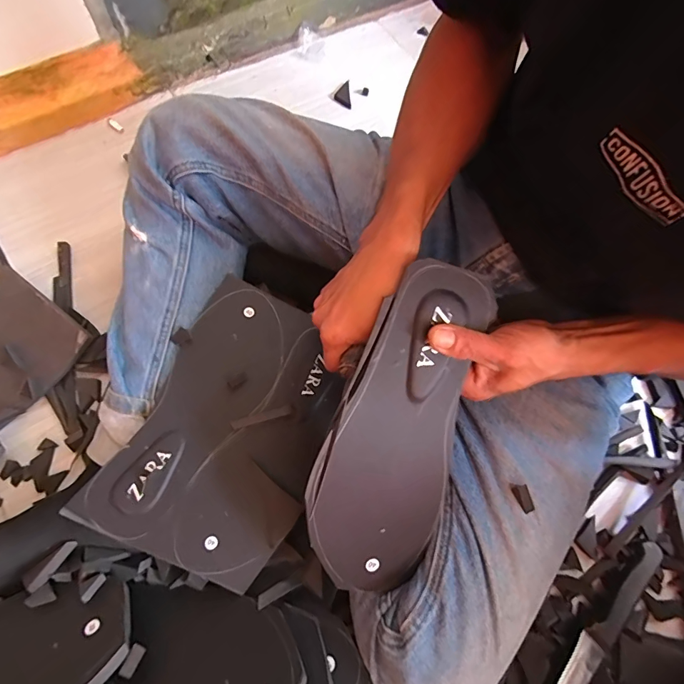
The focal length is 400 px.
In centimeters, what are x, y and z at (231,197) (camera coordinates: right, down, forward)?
(-11.3, -14.8, 40.8)

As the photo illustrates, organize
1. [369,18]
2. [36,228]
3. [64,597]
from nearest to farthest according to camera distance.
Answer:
1. [64,597]
2. [36,228]
3. [369,18]

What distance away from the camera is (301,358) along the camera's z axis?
41.6 cm

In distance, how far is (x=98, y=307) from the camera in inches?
19.86

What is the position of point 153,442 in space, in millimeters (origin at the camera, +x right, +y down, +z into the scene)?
(-174, 92, 368)

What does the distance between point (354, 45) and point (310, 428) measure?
0.681 meters

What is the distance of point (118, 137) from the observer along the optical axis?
60.7cm

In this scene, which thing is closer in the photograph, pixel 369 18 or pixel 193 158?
pixel 193 158

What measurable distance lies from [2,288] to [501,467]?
0.589m

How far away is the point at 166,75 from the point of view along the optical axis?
626 mm

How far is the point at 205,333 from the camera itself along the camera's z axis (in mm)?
404

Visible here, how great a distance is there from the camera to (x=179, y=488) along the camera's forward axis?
1.191 feet

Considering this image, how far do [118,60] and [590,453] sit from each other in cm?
80.5

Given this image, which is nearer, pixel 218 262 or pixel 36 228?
pixel 218 262

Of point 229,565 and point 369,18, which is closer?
point 229,565

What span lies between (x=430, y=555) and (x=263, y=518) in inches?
5.99

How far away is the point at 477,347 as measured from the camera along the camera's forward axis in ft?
0.933

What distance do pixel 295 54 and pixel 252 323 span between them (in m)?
0.541

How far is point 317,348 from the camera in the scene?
42.0cm

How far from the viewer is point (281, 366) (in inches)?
16.21

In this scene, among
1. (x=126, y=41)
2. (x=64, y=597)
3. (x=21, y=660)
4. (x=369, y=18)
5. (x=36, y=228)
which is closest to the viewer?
(x=21, y=660)

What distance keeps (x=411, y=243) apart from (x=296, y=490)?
24.7 centimetres

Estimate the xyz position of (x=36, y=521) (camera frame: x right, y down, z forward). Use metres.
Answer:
(-0.278, 0.163, 0.363)
